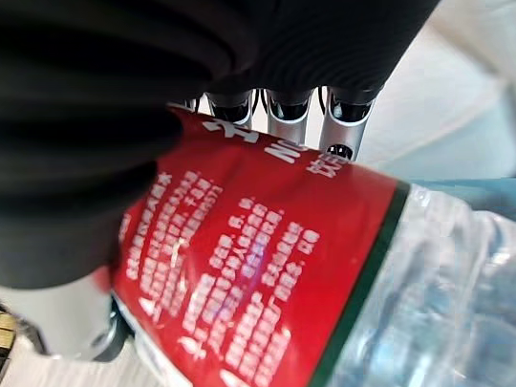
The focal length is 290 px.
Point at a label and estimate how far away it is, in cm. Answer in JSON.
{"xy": [250, 262], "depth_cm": 7.3}
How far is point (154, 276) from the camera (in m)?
0.08
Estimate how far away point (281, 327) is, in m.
0.07
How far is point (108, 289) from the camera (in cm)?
8.3
